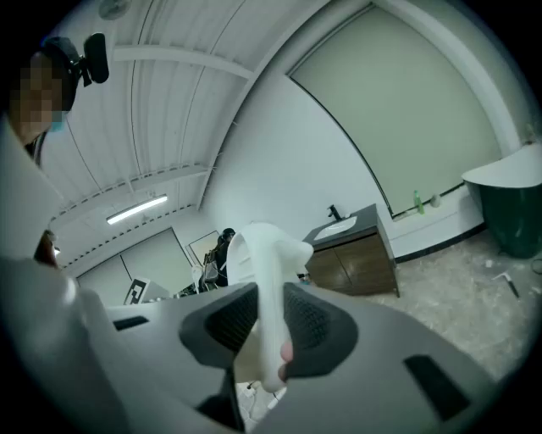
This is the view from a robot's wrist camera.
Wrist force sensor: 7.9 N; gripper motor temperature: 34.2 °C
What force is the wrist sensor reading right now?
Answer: The wrist force sensor reads 7.9 N.
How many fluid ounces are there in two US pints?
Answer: Two US pints make 32 US fluid ounces.
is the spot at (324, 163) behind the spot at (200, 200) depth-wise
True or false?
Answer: False.
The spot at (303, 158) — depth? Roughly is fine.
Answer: Approximately 1.3 m.
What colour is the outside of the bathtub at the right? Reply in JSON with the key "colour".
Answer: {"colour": "dark green"}
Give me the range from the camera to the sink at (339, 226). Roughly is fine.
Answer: Somewhere near 1.1 m.
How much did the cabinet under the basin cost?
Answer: Can't tell from a photo.
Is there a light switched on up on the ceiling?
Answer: Yes, a long strip light is glowing on the ceiling.
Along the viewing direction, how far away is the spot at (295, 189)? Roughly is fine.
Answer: 1.5 m or so.
